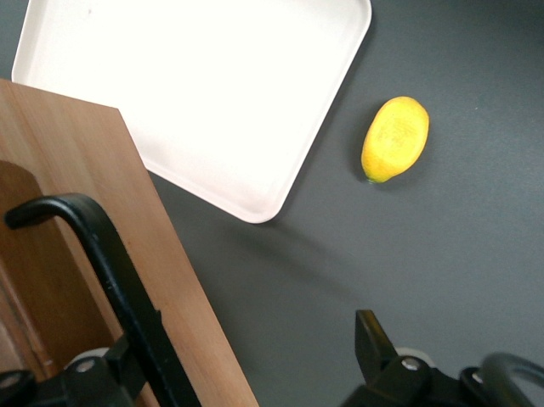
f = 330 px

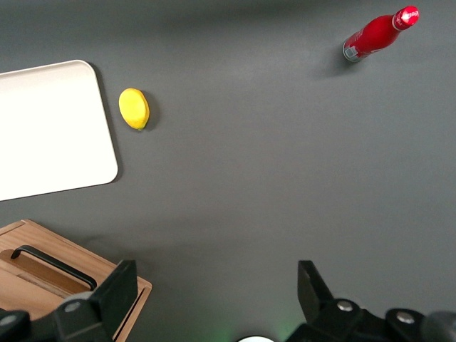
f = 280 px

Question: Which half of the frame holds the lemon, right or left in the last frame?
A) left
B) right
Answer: A

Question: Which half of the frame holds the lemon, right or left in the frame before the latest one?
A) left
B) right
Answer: B

